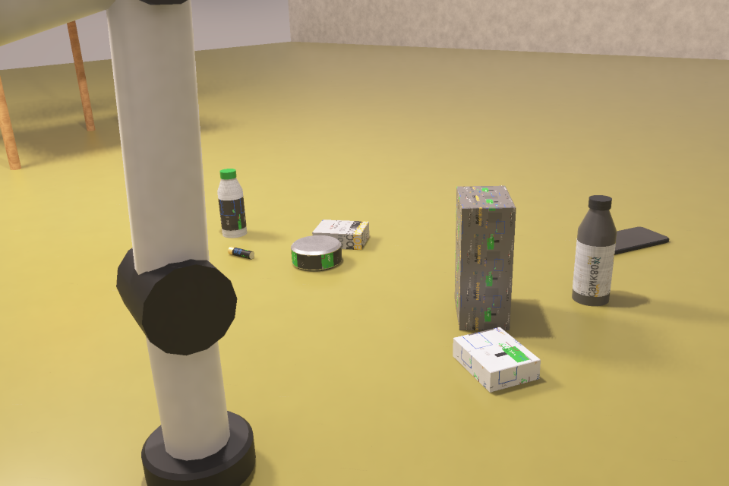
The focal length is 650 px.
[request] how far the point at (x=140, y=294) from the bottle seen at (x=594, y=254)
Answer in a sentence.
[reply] The distance from the point at (x=140, y=294) to the bottle seen at (x=594, y=254) is 62.5 cm.
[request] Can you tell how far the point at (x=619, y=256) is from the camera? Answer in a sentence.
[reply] From the viewpoint of this photo, the point at (x=619, y=256) is 109.2 cm away.
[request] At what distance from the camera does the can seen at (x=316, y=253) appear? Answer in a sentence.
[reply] From the lens, the can seen at (x=316, y=253) is about 106.2 cm away.
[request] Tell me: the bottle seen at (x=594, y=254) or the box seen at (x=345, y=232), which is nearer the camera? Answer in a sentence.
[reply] Looking at the bottle seen at (x=594, y=254) and the box seen at (x=345, y=232), the camera sits closer to the bottle.
